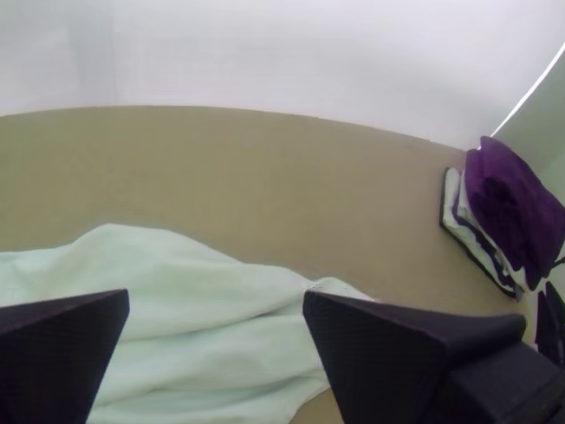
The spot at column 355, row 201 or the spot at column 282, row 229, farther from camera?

spot at column 355, row 201

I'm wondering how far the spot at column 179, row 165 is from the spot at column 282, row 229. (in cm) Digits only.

16.9

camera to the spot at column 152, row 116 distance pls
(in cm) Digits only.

42.8

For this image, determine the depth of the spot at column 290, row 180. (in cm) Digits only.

45.6

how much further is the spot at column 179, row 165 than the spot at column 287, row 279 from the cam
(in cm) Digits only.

7.2

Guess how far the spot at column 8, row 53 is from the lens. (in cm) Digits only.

33.2

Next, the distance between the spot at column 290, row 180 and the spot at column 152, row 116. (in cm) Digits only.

24.3

